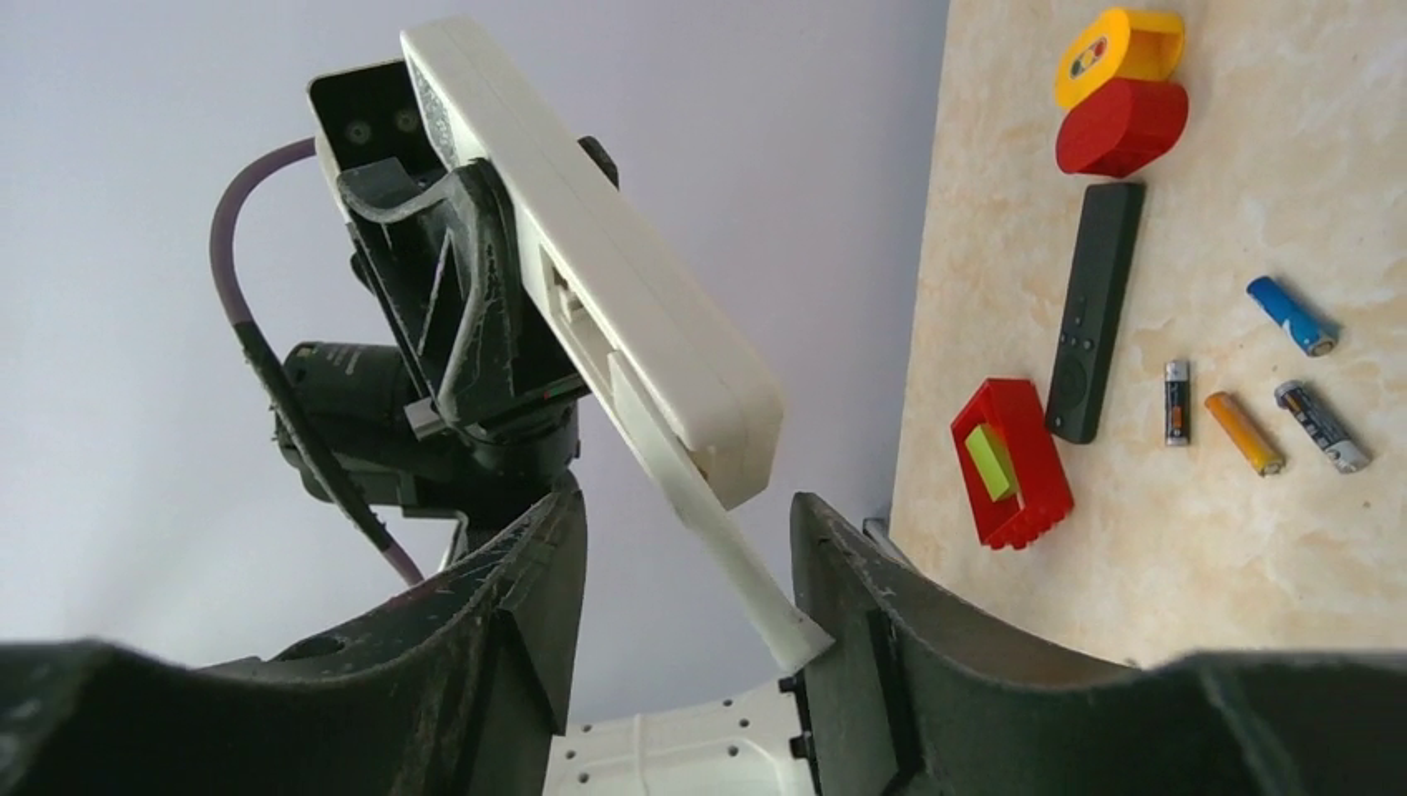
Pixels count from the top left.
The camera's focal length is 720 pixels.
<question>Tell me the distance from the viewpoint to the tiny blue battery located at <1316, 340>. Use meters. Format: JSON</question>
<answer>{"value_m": 0.281}</answer>
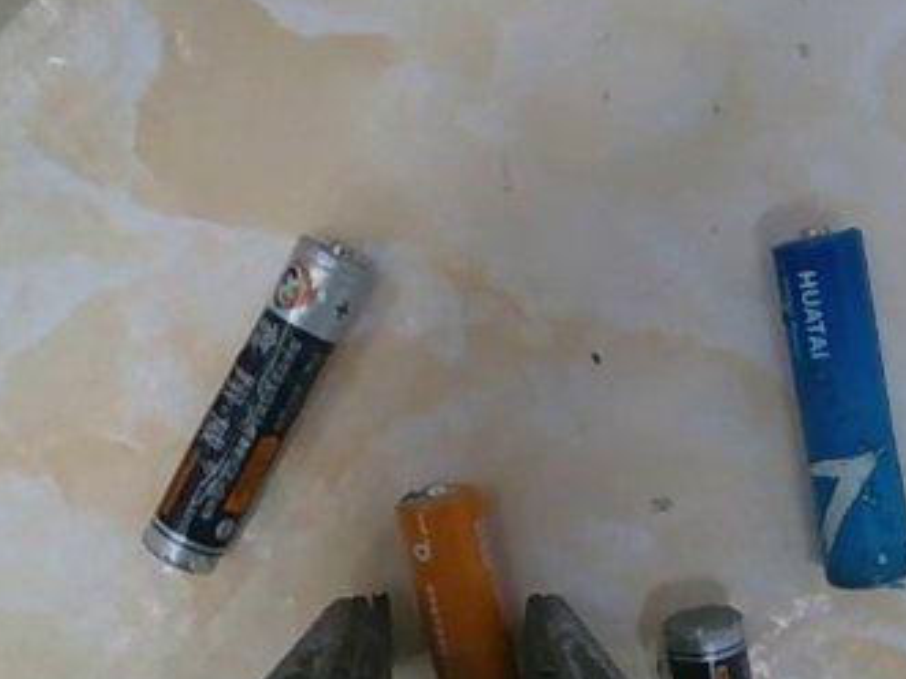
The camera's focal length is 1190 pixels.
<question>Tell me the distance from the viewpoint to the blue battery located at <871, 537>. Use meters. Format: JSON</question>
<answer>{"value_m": 0.140}</answer>
